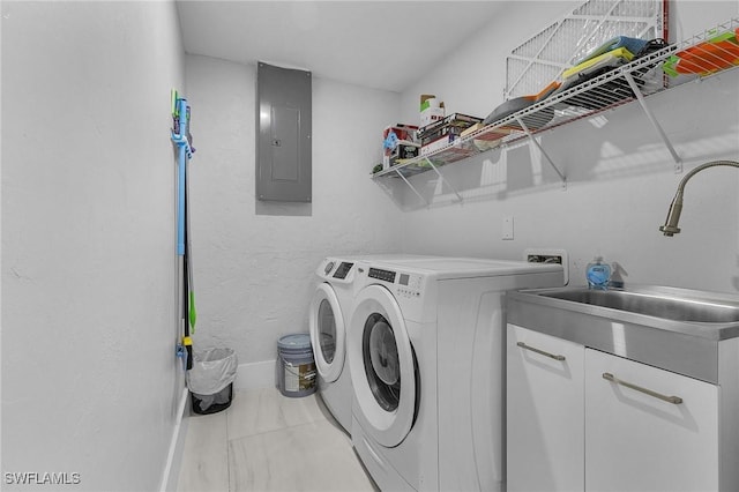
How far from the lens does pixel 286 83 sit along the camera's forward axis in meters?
2.66

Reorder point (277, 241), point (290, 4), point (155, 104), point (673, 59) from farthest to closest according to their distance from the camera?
point (277, 241)
point (290, 4)
point (155, 104)
point (673, 59)

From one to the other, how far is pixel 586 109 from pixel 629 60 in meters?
0.33

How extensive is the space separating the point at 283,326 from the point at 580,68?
95.9 inches

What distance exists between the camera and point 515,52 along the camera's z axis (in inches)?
76.6

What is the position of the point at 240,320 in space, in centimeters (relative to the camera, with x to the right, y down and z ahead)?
(-97, 56, 262)

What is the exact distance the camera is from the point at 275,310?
272 cm

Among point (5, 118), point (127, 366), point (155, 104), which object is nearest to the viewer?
point (5, 118)

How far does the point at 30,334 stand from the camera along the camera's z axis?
0.44 m

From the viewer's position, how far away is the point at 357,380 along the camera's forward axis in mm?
1775

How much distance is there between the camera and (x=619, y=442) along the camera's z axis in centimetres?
96

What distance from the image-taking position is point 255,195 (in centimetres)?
266

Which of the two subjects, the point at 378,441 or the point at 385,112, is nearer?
the point at 378,441

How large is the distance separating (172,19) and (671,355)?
7.92ft

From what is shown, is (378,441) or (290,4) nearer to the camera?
(378,441)

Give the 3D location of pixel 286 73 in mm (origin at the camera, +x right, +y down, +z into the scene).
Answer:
(-632, -1321, 2660)

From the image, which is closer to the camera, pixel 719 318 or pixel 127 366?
pixel 127 366

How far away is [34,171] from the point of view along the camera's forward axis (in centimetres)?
45

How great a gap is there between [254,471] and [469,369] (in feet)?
3.91

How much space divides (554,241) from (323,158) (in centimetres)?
185

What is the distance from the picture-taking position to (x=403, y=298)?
1374 millimetres

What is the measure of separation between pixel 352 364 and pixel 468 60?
81.5 inches

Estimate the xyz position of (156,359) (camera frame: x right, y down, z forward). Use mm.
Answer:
(-749, 400, 1223)
